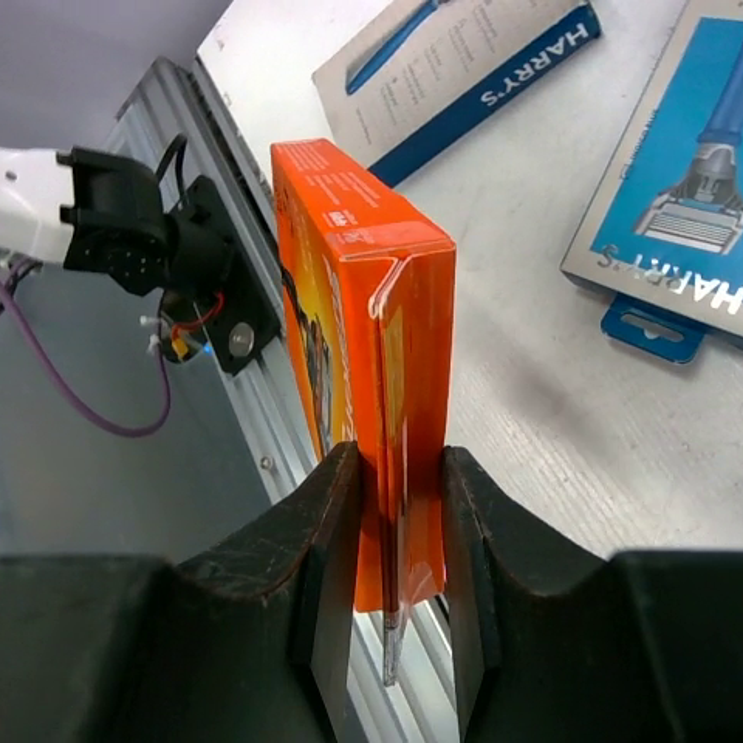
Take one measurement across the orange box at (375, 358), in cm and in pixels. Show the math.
True size ≈ 12.7 cm
Edge pixels: (360, 166), (397, 615)
Apparent size = √((397 − 360)² + (615 − 166)²) = 451 px
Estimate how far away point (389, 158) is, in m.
0.426
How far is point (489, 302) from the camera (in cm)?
39.8
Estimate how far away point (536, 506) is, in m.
0.360
